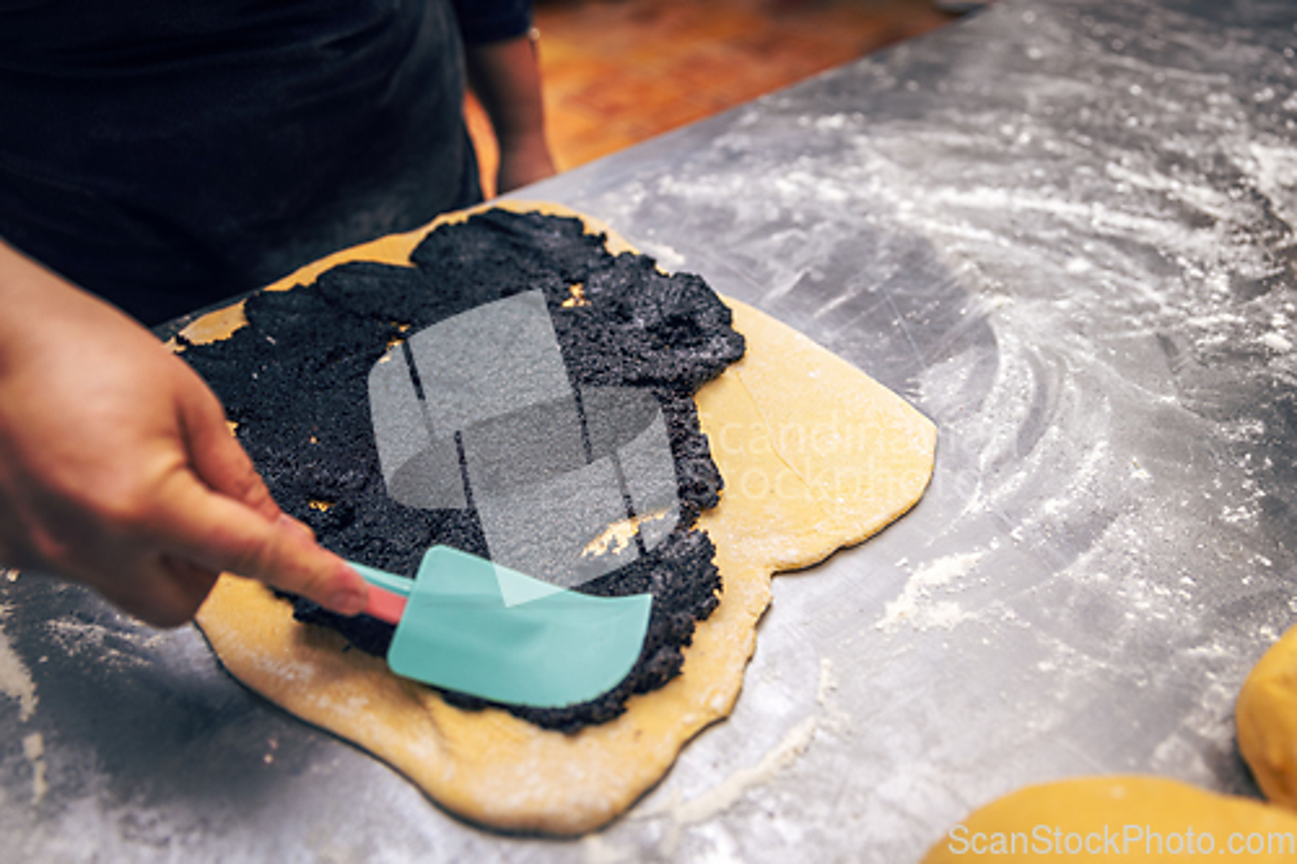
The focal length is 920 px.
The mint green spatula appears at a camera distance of 370 mm.
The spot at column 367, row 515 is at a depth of 421 mm.
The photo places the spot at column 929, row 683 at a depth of 379 mm.
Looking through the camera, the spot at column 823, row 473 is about 452 mm away.
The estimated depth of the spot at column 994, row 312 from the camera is 539 mm.
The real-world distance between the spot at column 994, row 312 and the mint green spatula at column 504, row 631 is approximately 344 mm.
